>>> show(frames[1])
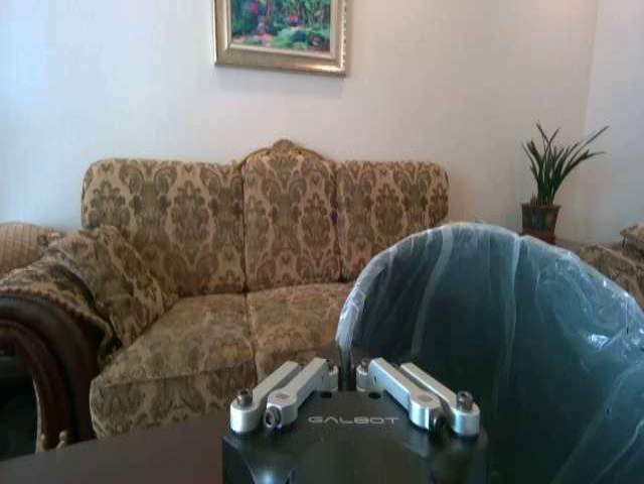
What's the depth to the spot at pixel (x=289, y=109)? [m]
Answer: 2.07 metres
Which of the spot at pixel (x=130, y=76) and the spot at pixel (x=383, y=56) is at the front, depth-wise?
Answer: The spot at pixel (x=130, y=76)
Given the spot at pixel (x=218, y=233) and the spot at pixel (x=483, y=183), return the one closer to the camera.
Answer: The spot at pixel (x=218, y=233)
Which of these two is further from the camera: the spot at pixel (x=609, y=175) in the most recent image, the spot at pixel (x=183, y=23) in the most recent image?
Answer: The spot at pixel (x=609, y=175) in the most recent image
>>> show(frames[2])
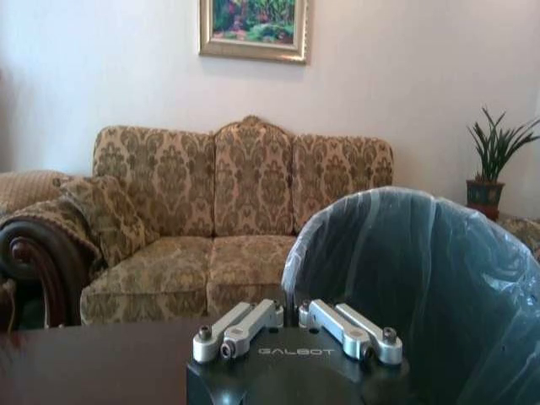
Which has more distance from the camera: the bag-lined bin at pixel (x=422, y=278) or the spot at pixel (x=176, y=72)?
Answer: The spot at pixel (x=176, y=72)
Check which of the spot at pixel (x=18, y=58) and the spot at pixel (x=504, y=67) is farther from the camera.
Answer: The spot at pixel (x=504, y=67)
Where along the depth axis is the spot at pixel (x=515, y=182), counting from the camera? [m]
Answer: 2.57 metres
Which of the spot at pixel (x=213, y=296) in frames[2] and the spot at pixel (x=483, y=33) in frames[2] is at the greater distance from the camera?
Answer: The spot at pixel (x=483, y=33) in frames[2]
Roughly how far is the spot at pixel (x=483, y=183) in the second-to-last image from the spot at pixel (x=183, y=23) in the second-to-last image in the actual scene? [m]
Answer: 2.23 metres
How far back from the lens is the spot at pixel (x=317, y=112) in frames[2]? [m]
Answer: 2.21 metres
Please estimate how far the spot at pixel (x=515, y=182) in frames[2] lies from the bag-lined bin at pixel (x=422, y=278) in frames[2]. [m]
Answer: 3.12 metres
